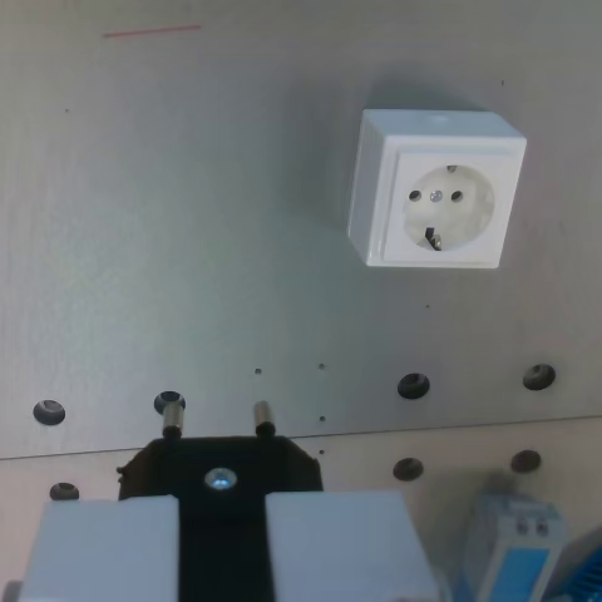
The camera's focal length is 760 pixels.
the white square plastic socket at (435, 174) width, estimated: 7 cm
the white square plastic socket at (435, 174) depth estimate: 34 cm
